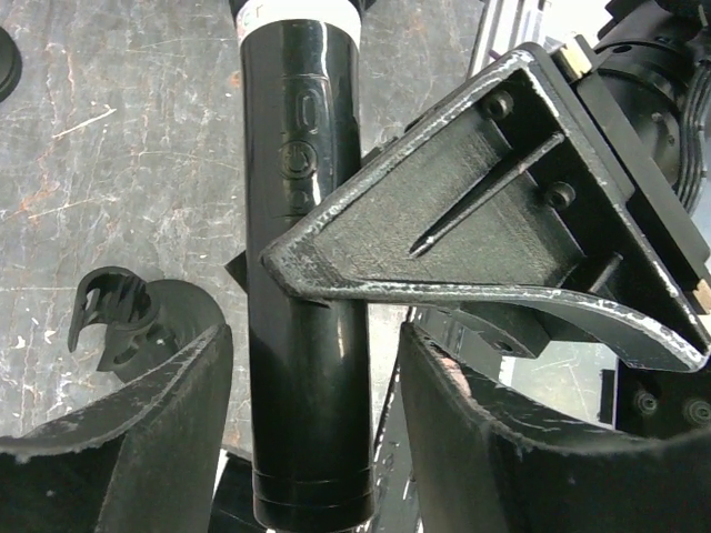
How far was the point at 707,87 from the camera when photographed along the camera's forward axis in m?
0.168

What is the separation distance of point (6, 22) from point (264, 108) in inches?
21.36

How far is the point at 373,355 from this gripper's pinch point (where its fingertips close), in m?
0.363

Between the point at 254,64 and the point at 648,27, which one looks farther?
the point at 648,27

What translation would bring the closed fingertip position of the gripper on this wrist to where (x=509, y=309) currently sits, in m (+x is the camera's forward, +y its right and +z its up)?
(0.033, 0.070, 0.003)

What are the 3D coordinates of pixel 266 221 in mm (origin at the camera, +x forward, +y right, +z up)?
(122, -23, 12)

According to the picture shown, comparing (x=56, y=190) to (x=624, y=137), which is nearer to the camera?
(x=624, y=137)

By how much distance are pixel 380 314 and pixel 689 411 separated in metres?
0.357

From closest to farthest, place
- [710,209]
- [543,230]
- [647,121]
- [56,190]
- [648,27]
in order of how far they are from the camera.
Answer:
[543,230], [647,121], [648,27], [56,190], [710,209]

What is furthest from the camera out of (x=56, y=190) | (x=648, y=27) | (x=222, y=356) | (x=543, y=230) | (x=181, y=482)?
(x=56, y=190)

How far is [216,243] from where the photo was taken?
19.16 inches

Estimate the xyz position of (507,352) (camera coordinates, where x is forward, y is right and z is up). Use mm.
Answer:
(203, 62, -36)

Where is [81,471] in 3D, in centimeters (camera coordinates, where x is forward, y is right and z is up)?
(4.6, -2.7, -2.0)

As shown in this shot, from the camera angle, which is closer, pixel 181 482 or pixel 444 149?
pixel 181 482

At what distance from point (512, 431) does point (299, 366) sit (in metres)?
0.060

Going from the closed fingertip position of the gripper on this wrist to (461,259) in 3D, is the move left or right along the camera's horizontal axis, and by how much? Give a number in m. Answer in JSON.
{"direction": "right", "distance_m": 0.040}

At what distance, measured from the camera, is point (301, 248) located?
11.1 cm

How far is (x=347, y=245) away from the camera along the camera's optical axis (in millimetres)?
115

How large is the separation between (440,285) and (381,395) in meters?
0.395

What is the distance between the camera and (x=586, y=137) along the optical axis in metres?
0.126

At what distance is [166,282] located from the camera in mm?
451

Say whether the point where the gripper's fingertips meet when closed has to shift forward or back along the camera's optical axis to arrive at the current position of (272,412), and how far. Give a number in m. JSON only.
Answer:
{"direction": "back", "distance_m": 0.032}

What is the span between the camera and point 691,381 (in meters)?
0.173

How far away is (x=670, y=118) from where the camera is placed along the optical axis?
16.2 cm

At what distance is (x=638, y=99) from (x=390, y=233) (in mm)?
103

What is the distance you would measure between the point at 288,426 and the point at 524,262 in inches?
3.00

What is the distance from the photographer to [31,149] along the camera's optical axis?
457 mm
